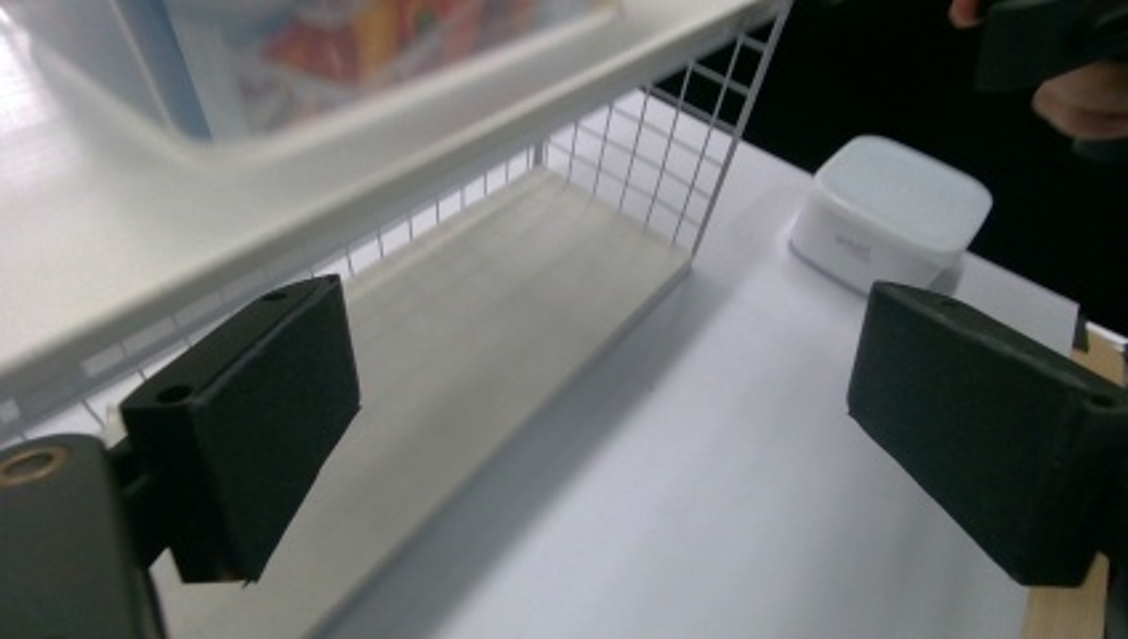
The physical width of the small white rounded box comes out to 108 millimetres.
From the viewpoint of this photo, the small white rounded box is 414 millimetres away.
